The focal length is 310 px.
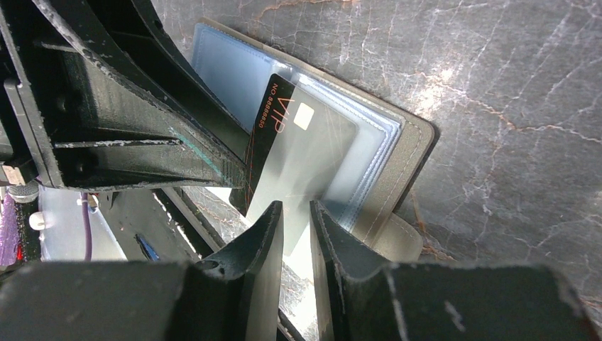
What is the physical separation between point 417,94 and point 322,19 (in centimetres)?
6.0

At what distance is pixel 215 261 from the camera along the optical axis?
7.7 cm

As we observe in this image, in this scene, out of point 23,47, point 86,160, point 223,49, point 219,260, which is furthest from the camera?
point 223,49

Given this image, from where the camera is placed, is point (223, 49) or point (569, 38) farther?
point (223, 49)

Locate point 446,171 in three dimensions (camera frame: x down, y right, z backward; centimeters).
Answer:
(0.0, 5.7, -11.8)

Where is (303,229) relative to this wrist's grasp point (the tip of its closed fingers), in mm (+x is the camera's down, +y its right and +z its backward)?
(13, 3, -12)

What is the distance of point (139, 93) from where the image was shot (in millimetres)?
122

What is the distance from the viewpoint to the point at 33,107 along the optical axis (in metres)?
0.12

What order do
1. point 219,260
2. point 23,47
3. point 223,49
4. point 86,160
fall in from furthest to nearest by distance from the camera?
point 223,49 > point 86,160 > point 23,47 > point 219,260

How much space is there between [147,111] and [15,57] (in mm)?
44

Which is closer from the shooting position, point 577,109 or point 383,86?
point 577,109

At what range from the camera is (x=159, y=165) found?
146 millimetres

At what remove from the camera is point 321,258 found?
0.280 ft

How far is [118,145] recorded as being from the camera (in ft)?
0.44

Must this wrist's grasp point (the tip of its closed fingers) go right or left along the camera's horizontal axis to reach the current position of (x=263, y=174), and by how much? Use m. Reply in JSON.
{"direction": "left", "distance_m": 0.019}

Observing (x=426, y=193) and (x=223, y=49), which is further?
(x=223, y=49)

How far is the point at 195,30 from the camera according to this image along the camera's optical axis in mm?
213

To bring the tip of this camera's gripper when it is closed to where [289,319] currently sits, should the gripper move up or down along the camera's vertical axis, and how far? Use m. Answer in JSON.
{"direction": "down", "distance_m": 0.074}

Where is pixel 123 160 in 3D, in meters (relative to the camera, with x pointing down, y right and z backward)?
(-0.005, -0.084, -0.145)

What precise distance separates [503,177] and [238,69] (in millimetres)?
146

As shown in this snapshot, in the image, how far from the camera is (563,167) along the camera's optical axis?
9.5cm

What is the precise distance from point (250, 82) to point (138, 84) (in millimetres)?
68

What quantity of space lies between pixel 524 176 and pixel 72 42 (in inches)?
6.36

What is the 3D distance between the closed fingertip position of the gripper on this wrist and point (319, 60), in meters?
0.07

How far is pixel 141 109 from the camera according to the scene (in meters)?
0.13

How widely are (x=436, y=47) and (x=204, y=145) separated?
0.341 feet

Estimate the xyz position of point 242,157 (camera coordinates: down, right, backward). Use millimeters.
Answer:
(-8, -33, -176)
